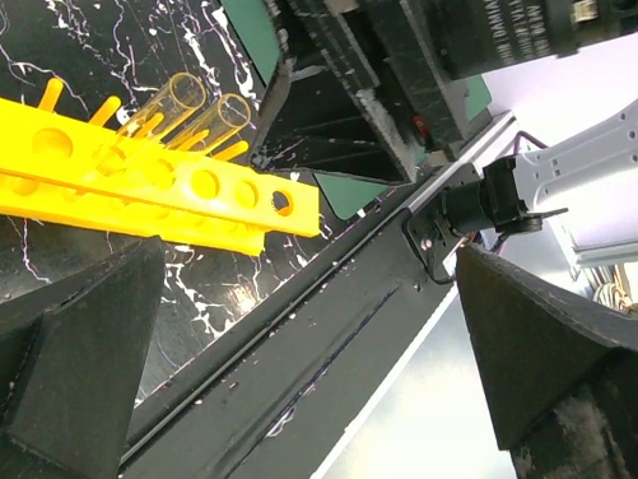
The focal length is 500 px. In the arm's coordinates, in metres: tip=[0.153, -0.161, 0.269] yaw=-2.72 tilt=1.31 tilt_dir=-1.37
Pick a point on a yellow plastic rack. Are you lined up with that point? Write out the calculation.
Yellow plastic rack: at (27, 163)
Going straight down, the gripper lands at: (67, 318)
Gap right in the picture ≈ -0.057 m
Gap up in the picture ≈ 0.068 m
Picture right, in the arm's axes = (cos(yaw), sin(yaw)) = (cos(-2.72), sin(-2.72)) = (-0.912, -0.409)
Picture up, in the arm's axes = (-sin(yaw), cos(yaw)) = (0.409, -0.912)
Move = gap right × picture right + gap up × picture up = -0.057 × (-0.912, -0.409) + 0.068 × (0.409, -0.912) = (0.080, -0.039) m
Target = tip + move = (0.153, -0.161) + (0.080, -0.039) = (0.233, -0.200) m
Length of the move = √(0.080² + (-0.039)²) = 0.089 m
Lined up (within 0.02 m)? 0.089 ≥ 0.02, so no
